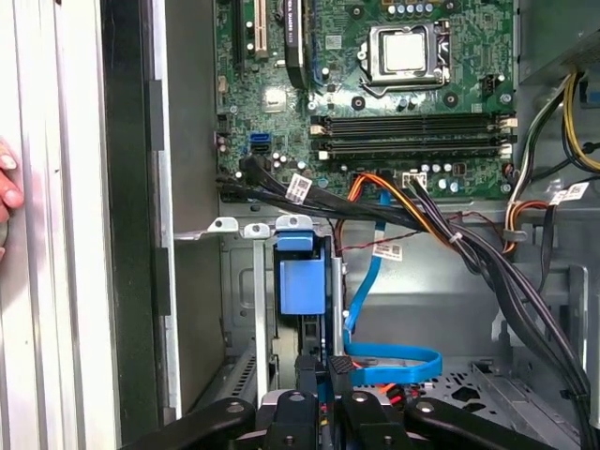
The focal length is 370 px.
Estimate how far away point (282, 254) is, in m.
0.18
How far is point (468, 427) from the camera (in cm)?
9.9
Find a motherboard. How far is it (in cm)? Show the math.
Pixel: (336, 89)
Endpoints: (217, 99), (514, 99)
Size in pixels = 514 - 217 = 297 px
Physical size: about 24.5 cm
Depth = focal length * physical size / size in pixels = 370 * 24.5 / 297 = 30.5 cm
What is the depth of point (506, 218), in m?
0.29
